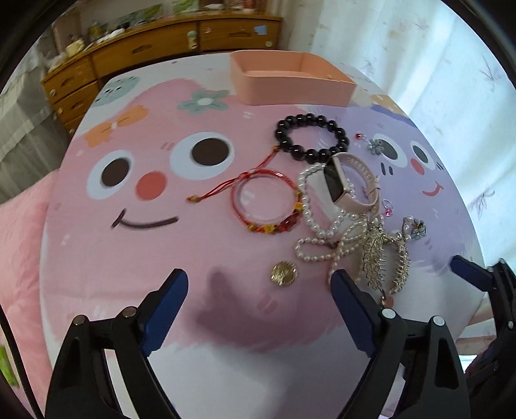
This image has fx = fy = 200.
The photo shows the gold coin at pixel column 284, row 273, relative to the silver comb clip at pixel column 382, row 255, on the left.
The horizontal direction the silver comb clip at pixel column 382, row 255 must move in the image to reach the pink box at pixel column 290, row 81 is left.
